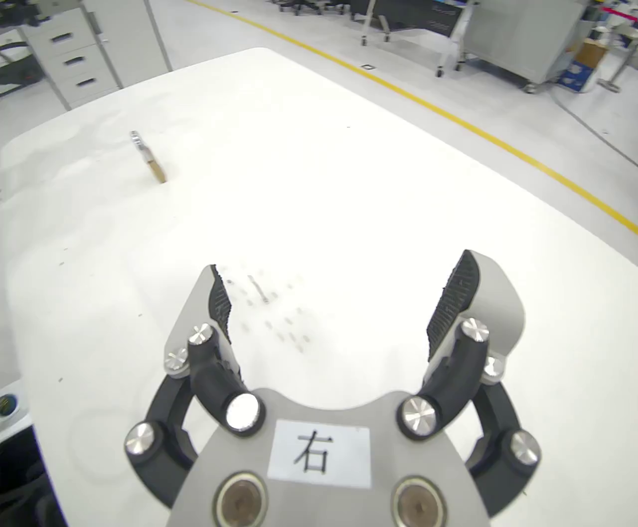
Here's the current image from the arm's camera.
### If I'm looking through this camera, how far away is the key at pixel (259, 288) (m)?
About 0.241 metres

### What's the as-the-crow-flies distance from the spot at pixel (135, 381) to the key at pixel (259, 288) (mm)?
About 136 millimetres

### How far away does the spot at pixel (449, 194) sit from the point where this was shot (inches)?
About 12.3 inches

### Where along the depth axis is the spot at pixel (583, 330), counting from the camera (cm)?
About 22.0 centimetres

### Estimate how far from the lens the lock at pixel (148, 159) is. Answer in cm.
About 30.5 centimetres

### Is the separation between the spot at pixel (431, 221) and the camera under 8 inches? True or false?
False

